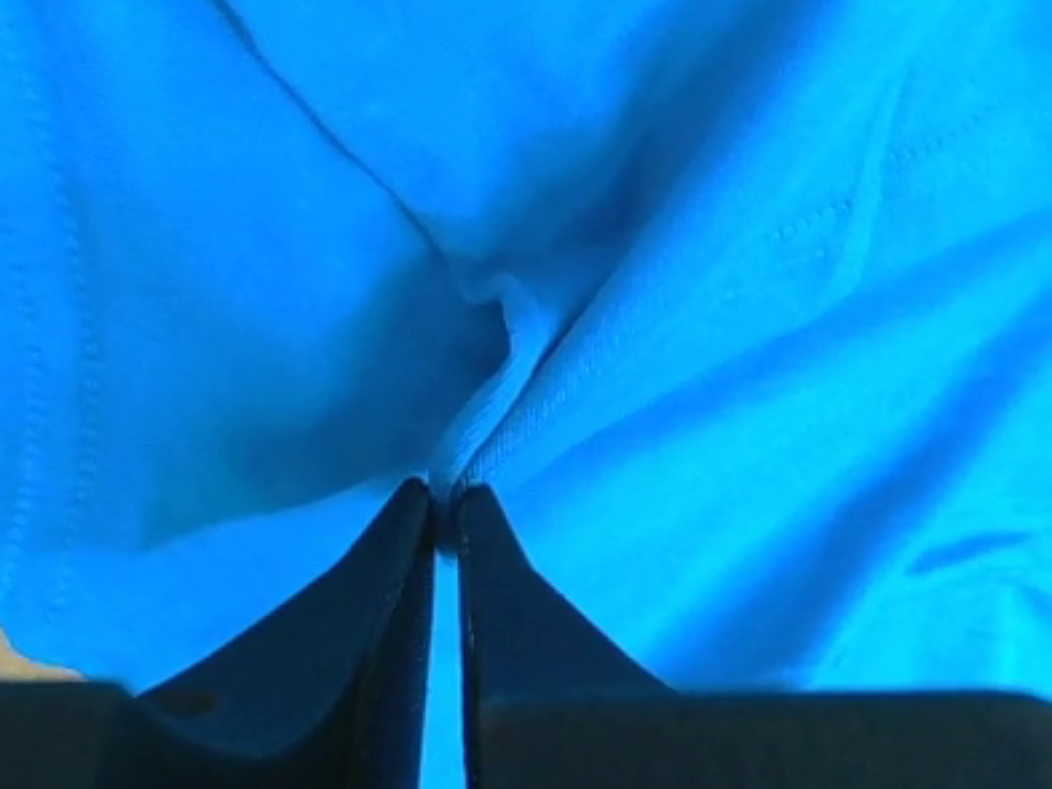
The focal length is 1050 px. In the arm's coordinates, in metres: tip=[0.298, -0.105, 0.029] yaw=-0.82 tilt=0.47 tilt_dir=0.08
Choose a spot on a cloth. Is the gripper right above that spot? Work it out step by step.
Cloth: pixel (748, 172)
Going straight down, the gripper lands at: (416, 427)
Gap right in the image ≈ 0.047 m
Gap up in the image ≈ 0.039 m
Image right, in the arm's axes = (cos(yaw), sin(yaw)) = (cos(-0.82), sin(-0.82)) = (0.682, -0.731)
Image up, in the arm's axes = (-sin(yaw), cos(yaw)) = (0.731, 0.682)
Move = gap right * image right + gap up * image up = 0.047 * (0.682, -0.731) + 0.039 * (0.731, 0.682) = (0.061, -0.008) m
New position = tip + move = (0.298, -0.105) + (0.061, -0.008) = (0.359, -0.113) m
Length of the move = sqrt(0.061^2 + (-0.008)^2) = 0.062 m
Lined up (within 0.02 m)? 0.062 >= 0.02, so no
